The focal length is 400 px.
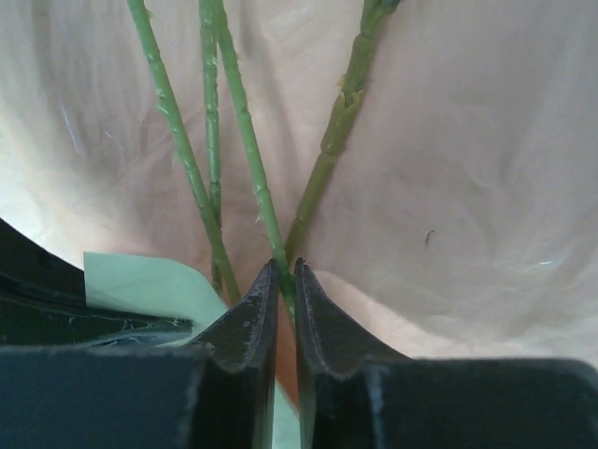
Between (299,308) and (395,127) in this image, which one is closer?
(299,308)

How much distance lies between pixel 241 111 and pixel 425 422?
5.36 inches

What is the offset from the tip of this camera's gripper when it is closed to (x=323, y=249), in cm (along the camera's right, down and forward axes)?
(1.4, -0.7, 0.5)

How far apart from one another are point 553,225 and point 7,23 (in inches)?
10.71

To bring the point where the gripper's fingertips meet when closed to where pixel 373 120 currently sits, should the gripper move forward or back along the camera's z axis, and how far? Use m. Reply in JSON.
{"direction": "back", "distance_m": 0.024}

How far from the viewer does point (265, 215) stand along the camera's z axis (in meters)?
0.162

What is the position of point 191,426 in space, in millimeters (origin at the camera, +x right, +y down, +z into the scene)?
(-8, 15, 29)

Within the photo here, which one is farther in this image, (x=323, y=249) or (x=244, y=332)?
(x=323, y=249)

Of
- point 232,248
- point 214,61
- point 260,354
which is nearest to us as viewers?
point 260,354

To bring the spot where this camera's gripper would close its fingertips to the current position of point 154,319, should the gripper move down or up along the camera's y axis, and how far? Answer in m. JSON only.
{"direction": "down", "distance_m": 0.025}

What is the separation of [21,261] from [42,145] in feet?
0.451

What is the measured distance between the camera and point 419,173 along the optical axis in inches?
4.93

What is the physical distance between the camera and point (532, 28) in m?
0.097

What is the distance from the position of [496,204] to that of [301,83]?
2.79 inches

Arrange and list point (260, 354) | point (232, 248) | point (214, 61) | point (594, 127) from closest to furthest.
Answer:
point (260, 354) < point (594, 127) < point (214, 61) < point (232, 248)

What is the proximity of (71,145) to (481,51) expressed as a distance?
211mm

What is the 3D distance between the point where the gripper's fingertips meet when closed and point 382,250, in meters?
0.035

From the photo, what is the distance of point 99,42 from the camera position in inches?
6.92

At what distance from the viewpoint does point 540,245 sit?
4.53 inches

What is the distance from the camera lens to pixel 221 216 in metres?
0.178

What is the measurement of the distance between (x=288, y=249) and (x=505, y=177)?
0.082 metres

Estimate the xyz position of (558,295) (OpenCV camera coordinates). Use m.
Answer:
(0.075, 0.021, 0.118)

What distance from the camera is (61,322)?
142 millimetres

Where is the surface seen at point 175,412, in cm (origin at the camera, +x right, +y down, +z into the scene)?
(-0.9, 1.4, 3.0)

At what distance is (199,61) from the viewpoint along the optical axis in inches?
5.96

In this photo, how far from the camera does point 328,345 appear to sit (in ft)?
0.252

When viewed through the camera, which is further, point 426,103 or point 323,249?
point 323,249
